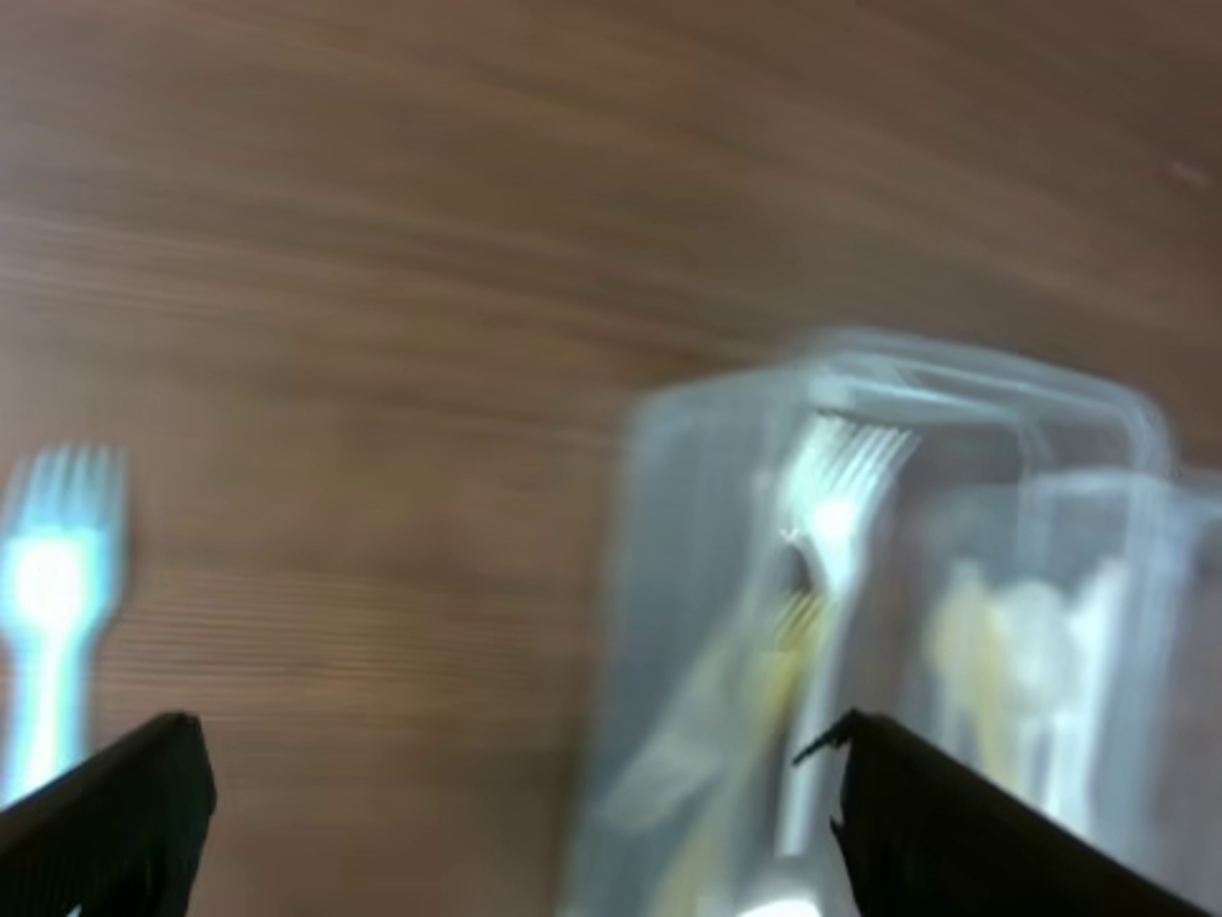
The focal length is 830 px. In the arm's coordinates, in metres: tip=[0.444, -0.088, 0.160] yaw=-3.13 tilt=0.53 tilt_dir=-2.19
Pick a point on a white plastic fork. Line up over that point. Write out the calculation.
White plastic fork: at (57, 556)
Going straight down, the gripper lands at: (347, 546)
Error right in the image ~ -0.081 m
Error up in the image ~ 0.000 m
Image right, in the arm's axes = (cos(yaw), sin(yaw)) = (cos(-3.13), sin(-3.13)) = (-1.000, -0.012)
Image up, in the arm's axes = (-sin(yaw), cos(yaw)) = (0.012, -1.000)
Move = error right * image right + error up * image up = -0.081 * (-1.000, -0.012) + 0.000 * (0.012, -1.000) = (0.081, 0.001) m
Target = tip + move = (0.444, -0.088) + (0.081, 0.001) = (0.525, -0.087) m
Length of the move = sqrt(0.081**2 + 0.001**2) = 0.081 m
Lined up before the move (within 0.02 m)? 0.081 >= 0.02, so no
